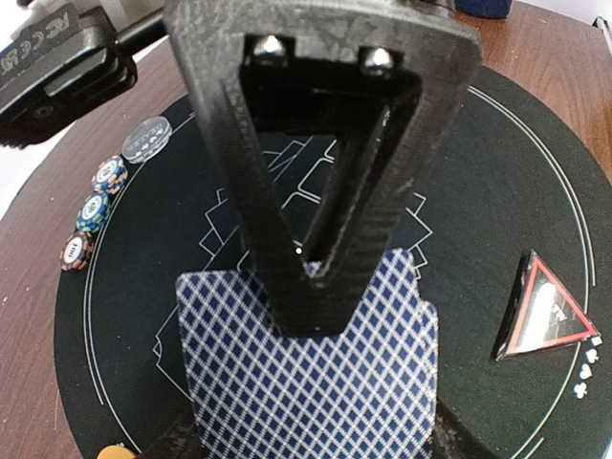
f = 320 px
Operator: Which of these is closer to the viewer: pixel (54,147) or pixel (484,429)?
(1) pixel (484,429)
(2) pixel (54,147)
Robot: 1
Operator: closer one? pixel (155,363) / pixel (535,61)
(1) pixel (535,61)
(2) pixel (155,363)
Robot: 2
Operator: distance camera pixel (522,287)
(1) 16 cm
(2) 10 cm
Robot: 1
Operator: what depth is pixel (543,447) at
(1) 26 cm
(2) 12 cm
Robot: 2
